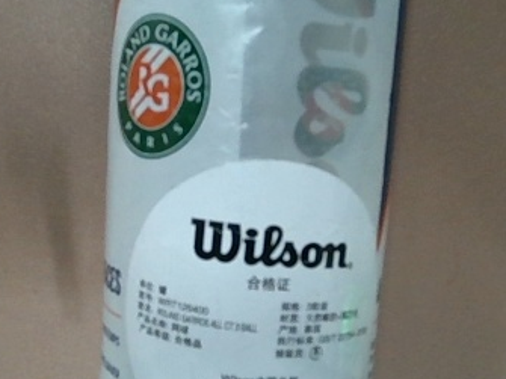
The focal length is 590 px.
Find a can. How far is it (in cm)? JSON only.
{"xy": [243, 147], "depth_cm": 12.2}
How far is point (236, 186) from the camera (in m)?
0.12
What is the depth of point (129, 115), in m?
0.13
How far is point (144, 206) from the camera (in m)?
0.13
